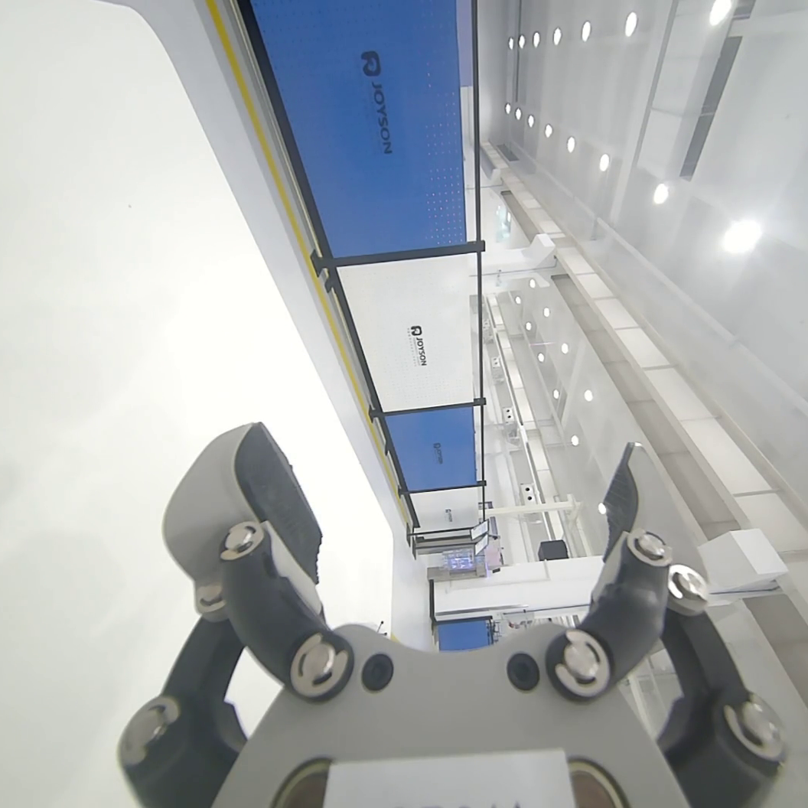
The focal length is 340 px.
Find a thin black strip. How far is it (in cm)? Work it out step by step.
Location: (467, 248)
Edges: (320, 264), (484, 246)
Size in pixels = sqrt((484 - 320)^2 + (264 - 246)^2) = 165 px
Physical size: about 105.3 cm
Depth = focal length * physical size / size in pixels = 340 * 105.3 / 165 = 217.0 cm
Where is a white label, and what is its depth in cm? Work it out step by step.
Location: (502, 778)
Edges: (328, 778), (569, 778)
Size in pixels = 569 - 328 = 241 px
Physical size: about 3.2 cm
Depth = focal length * physical size / size in pixels = 340 * 3.2 / 241 = 4.5 cm
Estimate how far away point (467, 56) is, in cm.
172.1
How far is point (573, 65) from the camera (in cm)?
467.9
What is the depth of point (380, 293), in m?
2.323
